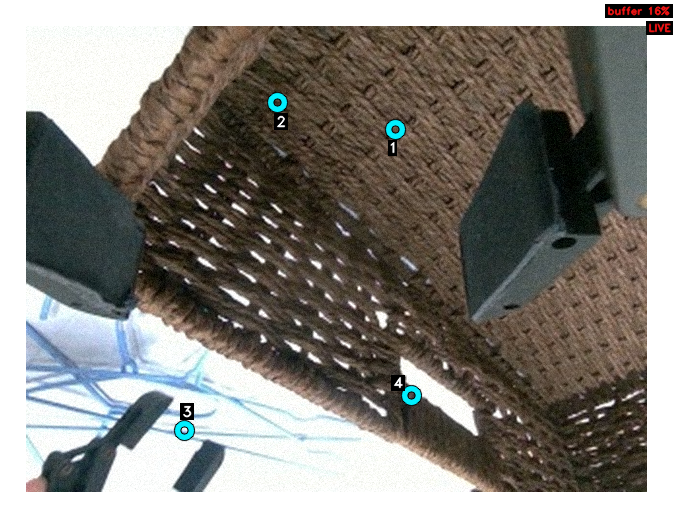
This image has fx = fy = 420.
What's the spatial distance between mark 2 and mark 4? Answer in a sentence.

The distance is about 15.1 cm.

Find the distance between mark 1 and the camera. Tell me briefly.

Looks like 20.3 cm.

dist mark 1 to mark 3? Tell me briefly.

Just about 35.4 cm.

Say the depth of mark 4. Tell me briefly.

19.9 cm from the camera.

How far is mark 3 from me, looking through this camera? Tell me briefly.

About 40.6 cm from the camera.

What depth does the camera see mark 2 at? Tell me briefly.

About 19.5 cm.

